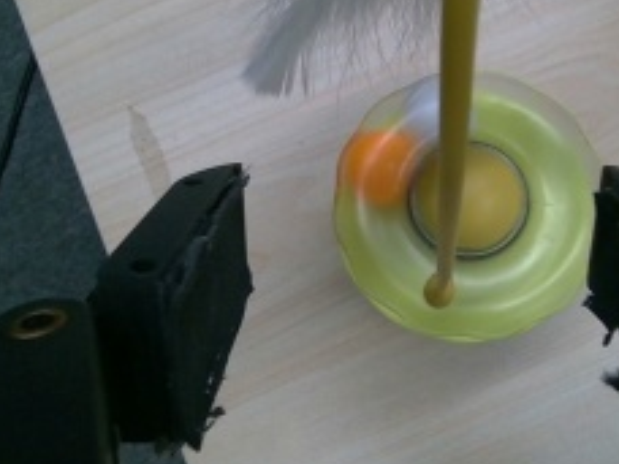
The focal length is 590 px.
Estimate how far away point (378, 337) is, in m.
0.233
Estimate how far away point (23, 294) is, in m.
0.886
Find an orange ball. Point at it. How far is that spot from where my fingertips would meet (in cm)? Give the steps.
Where the fingertips would meet: pixel (419, 215), depth ≈ 11.4 cm
Orange ball: pixel (378, 156), depth ≈ 18.2 cm
Forward = object depth - fingertip depth = 18.2 - 11.4 = 6.8 cm
Right of the fingertips ≈ -0.7 cm
Down from the fingertips ≈ -1.4 cm
Straight-line distance = sqrt(forward^2 + right^2 + down^2) = sqrt(6.8^2 + (-0.7)^2 + (-1.4)^2) = 7.0 cm
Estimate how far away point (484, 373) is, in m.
0.229
